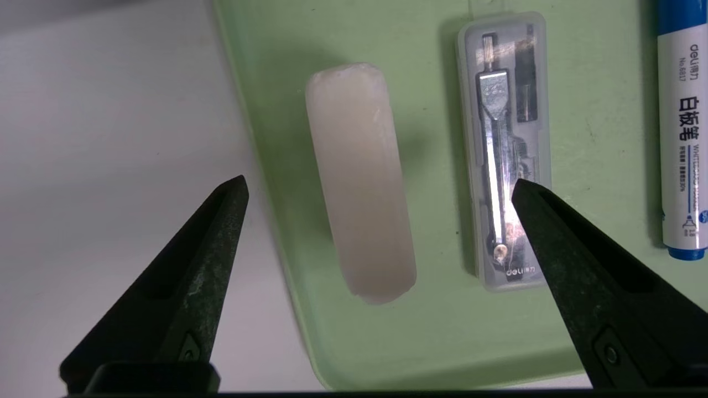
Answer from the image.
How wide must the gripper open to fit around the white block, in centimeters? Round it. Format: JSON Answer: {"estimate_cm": 3}
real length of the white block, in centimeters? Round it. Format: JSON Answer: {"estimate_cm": 8}
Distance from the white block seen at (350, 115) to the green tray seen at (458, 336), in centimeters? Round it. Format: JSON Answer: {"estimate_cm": 14}
